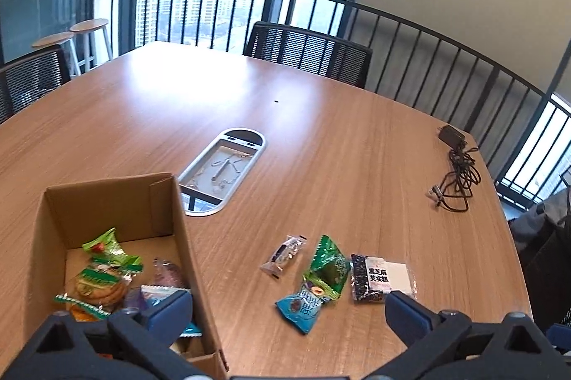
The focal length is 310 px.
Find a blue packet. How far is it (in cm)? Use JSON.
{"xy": [300, 308], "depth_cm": 32.8}
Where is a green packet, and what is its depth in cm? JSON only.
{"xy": [325, 276], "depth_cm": 35.5}
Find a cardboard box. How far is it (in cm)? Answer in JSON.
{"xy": [145, 209], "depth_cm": 32.4}
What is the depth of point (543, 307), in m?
0.526
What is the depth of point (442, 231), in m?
0.492
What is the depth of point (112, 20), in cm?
167.8
